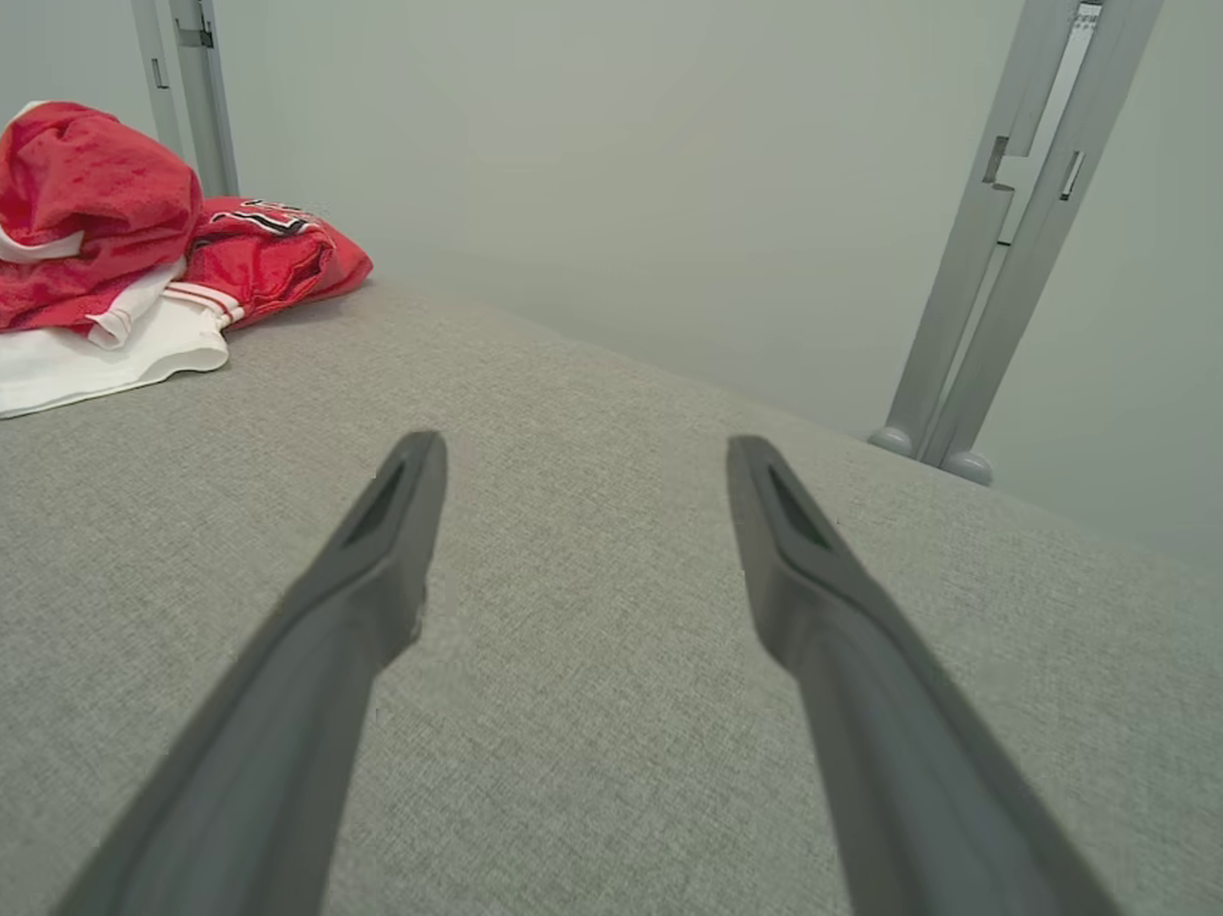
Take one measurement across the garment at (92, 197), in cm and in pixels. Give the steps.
Physical size ≈ 12.2 cm
Endpoints: (46, 326), (119, 123)
Apparent size = sqrt((119 - 46)^2 + (326 - 123)^2) = 216 px
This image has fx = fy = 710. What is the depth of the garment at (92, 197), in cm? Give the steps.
Depth = focal length * physical size / apparent size = 710 * 12.2 / 216 = 40.1 cm
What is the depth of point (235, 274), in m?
0.451
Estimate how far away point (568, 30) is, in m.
0.687
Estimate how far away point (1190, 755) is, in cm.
22.2
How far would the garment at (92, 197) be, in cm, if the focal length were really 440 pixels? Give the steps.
Depth = focal length * physical size / apparent size = 440 * 12.2 / 216 = 24.9 cm
